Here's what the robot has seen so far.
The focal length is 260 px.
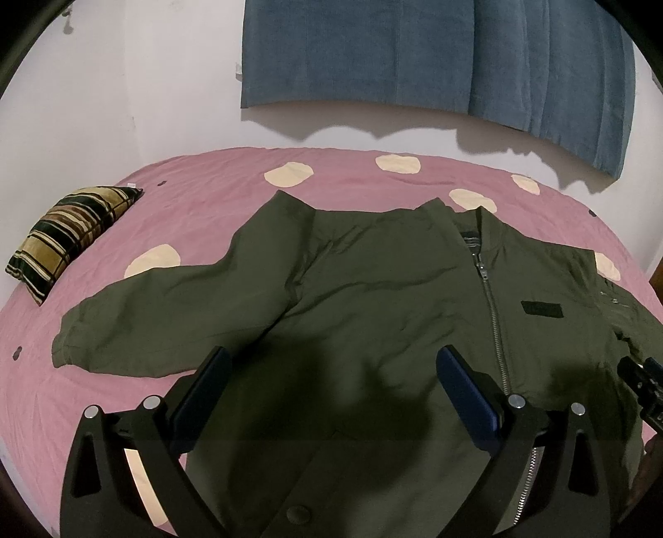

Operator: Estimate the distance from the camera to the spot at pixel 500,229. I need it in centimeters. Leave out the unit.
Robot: 36.3
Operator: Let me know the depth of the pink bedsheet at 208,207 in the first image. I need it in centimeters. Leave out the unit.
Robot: 42.9
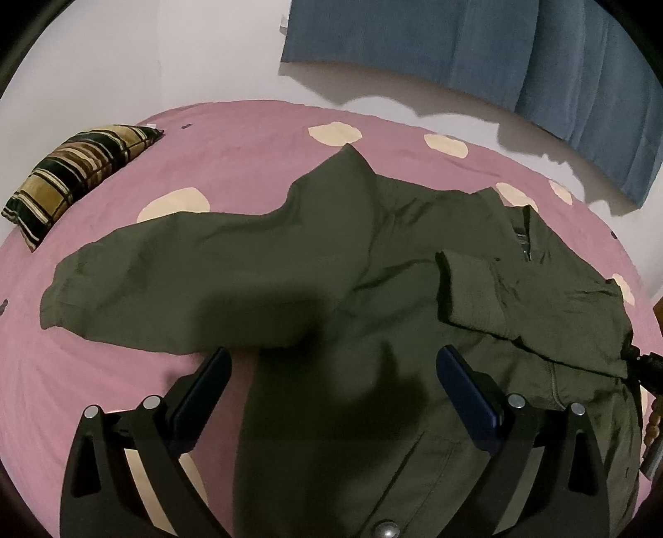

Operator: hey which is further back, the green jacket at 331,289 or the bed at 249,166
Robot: bed
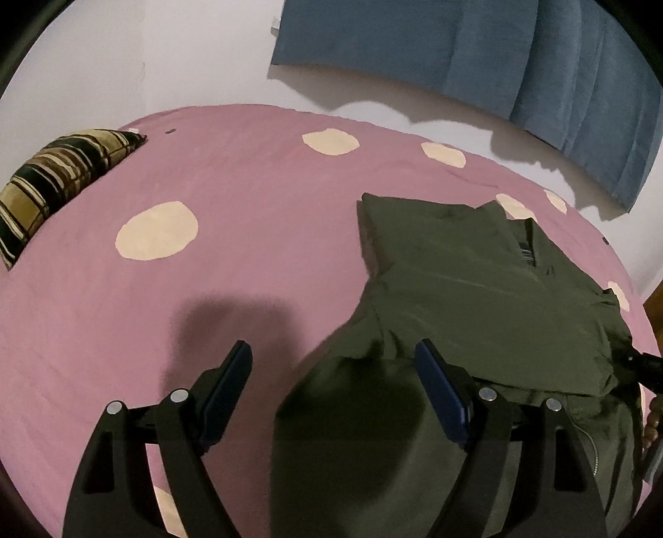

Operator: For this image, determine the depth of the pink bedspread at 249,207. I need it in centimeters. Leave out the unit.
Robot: 27.4
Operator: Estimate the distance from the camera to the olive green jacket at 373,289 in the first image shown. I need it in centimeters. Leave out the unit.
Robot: 28.2
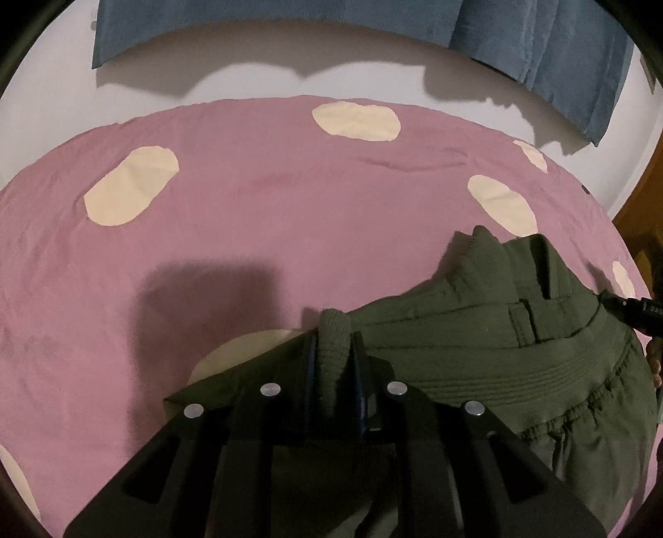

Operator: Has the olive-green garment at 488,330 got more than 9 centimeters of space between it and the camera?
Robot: Yes.
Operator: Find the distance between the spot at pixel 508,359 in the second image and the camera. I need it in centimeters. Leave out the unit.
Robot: 18.6
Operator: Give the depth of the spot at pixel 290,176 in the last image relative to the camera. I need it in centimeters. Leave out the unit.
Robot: 18.9
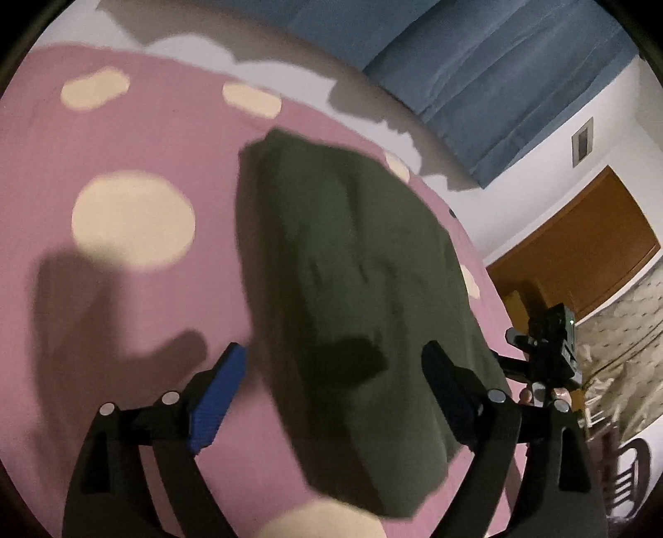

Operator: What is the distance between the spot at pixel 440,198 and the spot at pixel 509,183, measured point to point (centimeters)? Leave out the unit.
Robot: 81.9
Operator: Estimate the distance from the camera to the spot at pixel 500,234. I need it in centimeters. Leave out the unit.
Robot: 174.7
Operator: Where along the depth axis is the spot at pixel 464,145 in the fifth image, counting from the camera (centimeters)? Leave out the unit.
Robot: 75.1
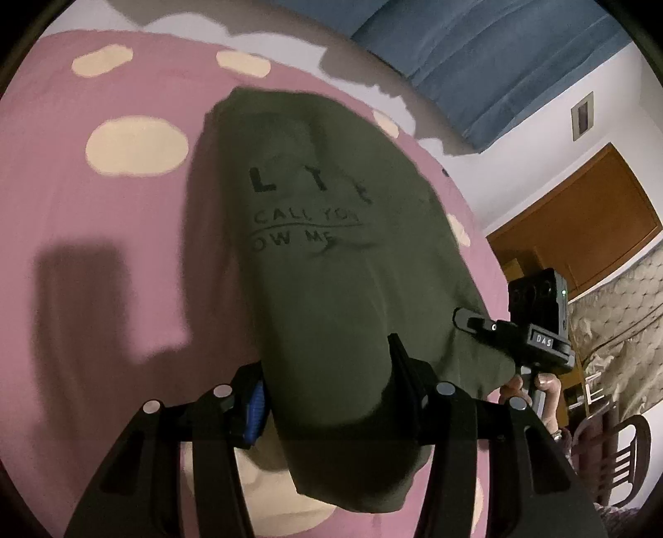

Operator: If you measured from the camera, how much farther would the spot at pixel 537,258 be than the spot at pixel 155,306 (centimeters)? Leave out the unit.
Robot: 150.2
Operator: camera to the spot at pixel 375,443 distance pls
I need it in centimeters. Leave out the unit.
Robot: 8.2
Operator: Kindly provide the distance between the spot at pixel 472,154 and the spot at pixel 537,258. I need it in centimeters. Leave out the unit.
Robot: 119.2
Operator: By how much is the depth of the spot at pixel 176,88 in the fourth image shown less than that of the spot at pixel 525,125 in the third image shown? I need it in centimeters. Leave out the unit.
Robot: 15.7
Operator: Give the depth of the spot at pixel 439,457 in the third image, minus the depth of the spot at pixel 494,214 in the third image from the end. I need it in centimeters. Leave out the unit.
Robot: -10.0
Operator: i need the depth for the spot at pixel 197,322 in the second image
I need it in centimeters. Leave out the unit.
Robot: 16.8
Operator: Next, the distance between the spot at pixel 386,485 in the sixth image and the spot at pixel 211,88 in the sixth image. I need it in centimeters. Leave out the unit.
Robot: 41.7
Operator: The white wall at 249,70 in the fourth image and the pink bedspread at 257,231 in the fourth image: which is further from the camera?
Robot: white wall
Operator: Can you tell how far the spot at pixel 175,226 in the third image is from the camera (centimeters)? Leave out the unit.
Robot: 23.6
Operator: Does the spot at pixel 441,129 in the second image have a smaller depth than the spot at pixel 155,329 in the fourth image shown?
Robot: No.
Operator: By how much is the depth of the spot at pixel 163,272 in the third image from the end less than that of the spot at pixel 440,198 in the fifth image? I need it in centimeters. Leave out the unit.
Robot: 65.1
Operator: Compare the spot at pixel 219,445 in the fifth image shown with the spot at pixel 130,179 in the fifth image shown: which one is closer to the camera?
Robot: spot at pixel 219,445 in the fifth image shown
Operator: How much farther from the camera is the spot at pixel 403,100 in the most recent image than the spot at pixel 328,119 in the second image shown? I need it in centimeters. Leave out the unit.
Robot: 26.0
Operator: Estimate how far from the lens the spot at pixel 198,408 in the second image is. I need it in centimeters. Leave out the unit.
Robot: 7.1
